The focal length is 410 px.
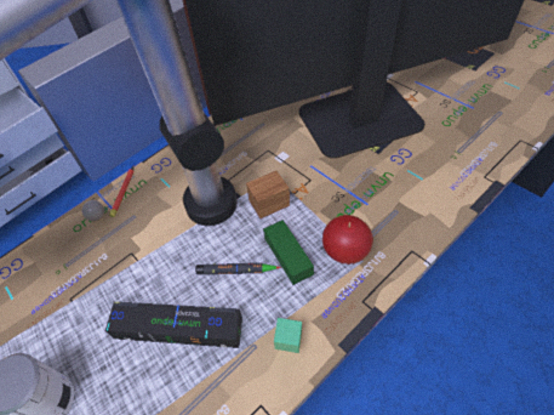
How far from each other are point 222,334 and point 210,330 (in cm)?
1.9

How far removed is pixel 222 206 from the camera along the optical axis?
727 mm

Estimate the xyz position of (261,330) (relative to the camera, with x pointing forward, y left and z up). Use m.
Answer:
(0.630, 0.025, -0.186)

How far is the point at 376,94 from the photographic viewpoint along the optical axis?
80.7cm

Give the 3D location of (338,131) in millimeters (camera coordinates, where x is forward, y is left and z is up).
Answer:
(859, -123, 154)

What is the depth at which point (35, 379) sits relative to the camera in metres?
0.492

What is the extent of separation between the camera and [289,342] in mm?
583

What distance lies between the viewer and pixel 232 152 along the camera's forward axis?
855 mm

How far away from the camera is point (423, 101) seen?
0.913 metres

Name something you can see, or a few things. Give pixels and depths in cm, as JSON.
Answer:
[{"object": "block", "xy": [289, 251], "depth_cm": 67.0}, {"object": "marker", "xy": [233, 268], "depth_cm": 67.5}, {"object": "cube", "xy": [287, 335], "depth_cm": 58.9}]

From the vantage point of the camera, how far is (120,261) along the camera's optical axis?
712 mm

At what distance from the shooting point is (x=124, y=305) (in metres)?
0.621

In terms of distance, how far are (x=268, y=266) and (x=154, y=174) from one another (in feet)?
1.067

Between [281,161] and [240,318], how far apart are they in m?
0.338
